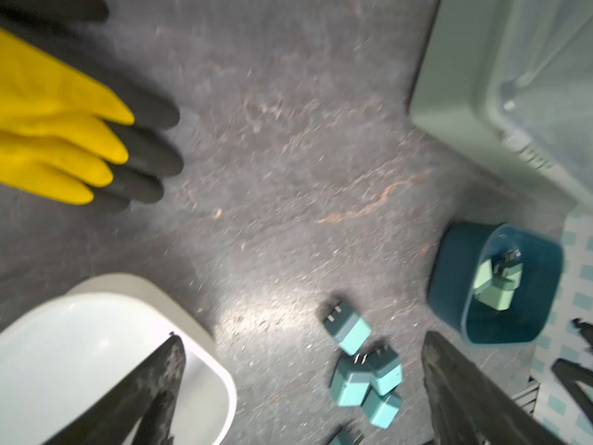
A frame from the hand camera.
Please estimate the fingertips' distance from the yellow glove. Around 20.8 cm.
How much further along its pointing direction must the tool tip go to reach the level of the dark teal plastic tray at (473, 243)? Around 21.5 cm.
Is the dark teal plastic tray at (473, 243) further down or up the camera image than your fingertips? Up.
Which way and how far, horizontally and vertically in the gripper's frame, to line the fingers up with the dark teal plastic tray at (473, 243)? 22.8 cm right / 8.9 cm down.
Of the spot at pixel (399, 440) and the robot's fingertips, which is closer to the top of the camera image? The robot's fingertips.
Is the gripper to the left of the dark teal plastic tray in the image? Yes.
